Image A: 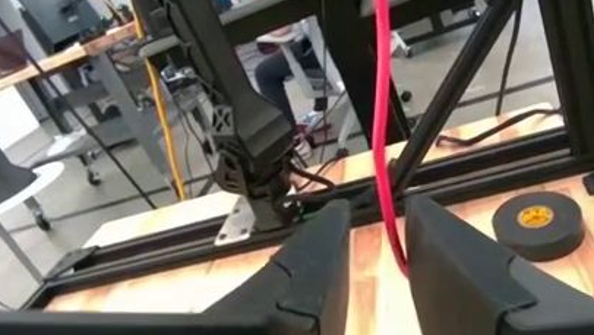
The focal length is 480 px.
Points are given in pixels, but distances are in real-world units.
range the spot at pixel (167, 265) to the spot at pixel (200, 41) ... 30.6 centimetres
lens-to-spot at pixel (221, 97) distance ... 51.9 centimetres
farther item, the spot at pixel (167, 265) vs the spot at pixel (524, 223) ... the spot at pixel (167, 265)
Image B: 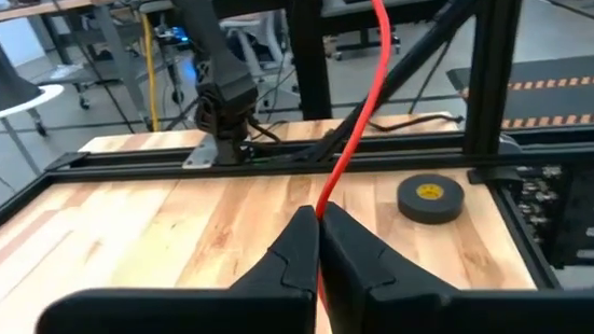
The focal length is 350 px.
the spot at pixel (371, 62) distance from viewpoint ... 306.6 centimetres
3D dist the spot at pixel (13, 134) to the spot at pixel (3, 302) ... 159.6 centimetres
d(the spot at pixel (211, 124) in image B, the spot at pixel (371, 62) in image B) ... 279.7 centimetres
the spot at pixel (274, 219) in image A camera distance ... 57.9 centimetres
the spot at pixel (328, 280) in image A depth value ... 6.7 centimetres
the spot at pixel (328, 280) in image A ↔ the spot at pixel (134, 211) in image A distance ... 292.8 centimetres
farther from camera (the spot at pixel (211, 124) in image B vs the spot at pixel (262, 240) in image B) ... the spot at pixel (211, 124) in image B
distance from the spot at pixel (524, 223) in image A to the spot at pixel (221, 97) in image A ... 33.0 centimetres
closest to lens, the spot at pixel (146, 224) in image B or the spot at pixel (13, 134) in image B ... the spot at pixel (146, 224) in image B
